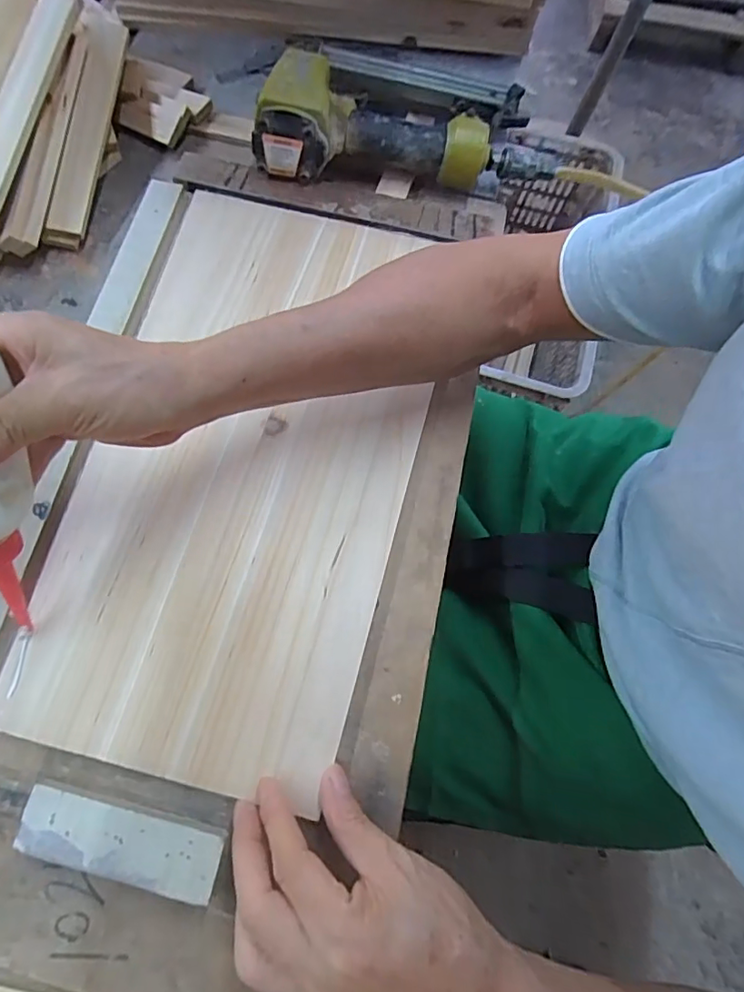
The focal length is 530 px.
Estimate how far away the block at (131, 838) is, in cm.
28.0
